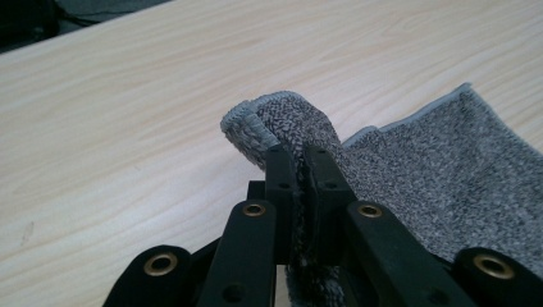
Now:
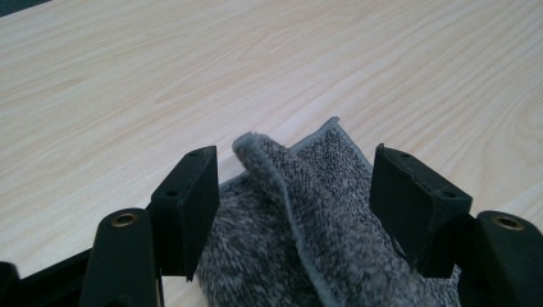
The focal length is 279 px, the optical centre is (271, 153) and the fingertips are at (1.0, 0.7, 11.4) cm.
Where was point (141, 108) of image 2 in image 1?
[310, 63]
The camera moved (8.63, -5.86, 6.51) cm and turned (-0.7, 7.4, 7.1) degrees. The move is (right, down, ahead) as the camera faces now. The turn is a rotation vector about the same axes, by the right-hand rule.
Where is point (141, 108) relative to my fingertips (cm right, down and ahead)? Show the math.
Match in image 1: (310, 63)
Lens distortion: small
With the camera's turn undone = (310, 63) rotated by (0.7, -7.4, -7.1) degrees = (262, 58)
Parallax in x = 262 - 141 = 121 px
Pixels from centre = 262 - 271 = -9 px
Depth = (focal length * move right - pixels from centre * move ahead) / parallax = (279 * 8.63 - (-9) * 6.51) / 121 = (2407.77 - (-58.59)) / 121 = 2466.36 / 121 = 20.4 cm
Right of the camera = (x - centre x) * depth / focal length = (141 - 271) * 20.4 / 279 = -9.5 cm
Down from the camera = (y - centre y) * depth / focal length = (108 - 153) * 20.4 / 279 = -3.3 cm
From the fingertips = (right, down, depth) - fingertips = (-9.5, -3.3, 20.4) - (1.0, 0.7, 11.4) = (-10.5, -4.0, 9.0) cm
Between the fingers? no
